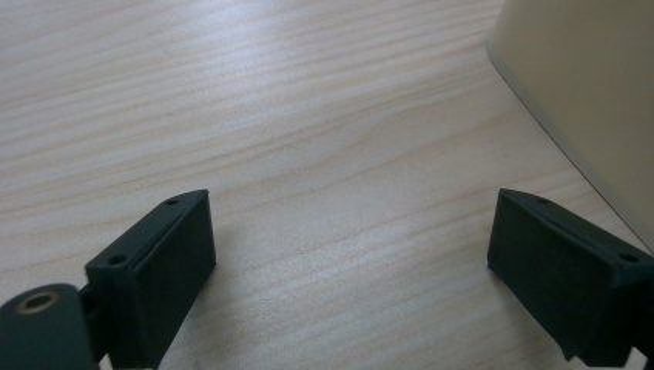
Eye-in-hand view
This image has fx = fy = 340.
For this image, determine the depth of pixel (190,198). Roughly 8.2 cm.
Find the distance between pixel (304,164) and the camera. Approximately 11.7 cm.
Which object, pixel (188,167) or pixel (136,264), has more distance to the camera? The farther one is pixel (188,167).
